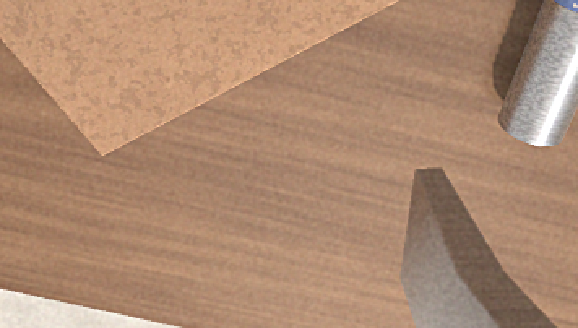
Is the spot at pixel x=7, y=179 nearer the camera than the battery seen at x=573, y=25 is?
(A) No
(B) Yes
A
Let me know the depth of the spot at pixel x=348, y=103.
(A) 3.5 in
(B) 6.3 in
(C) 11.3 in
C
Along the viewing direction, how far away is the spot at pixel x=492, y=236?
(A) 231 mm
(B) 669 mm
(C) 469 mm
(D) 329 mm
D
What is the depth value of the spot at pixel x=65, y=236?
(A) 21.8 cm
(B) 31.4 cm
B
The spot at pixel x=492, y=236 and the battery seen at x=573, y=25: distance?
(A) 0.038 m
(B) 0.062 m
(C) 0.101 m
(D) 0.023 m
C
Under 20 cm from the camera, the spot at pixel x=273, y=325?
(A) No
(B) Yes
A
